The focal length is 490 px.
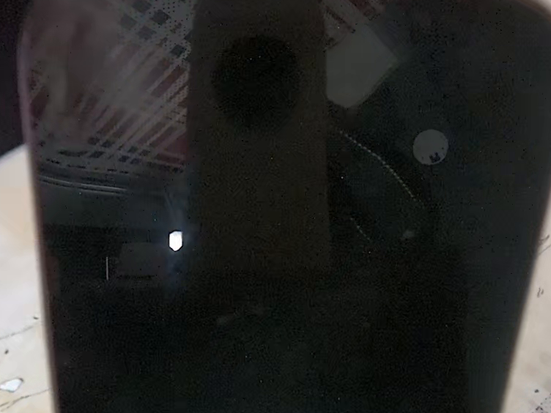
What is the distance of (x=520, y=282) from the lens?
70mm

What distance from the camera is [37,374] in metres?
0.180

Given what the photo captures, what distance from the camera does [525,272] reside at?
7.0 cm

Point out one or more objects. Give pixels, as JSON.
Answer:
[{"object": "phone", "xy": [261, 306]}]

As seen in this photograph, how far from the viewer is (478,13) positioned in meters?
0.062

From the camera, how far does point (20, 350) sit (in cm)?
17.2
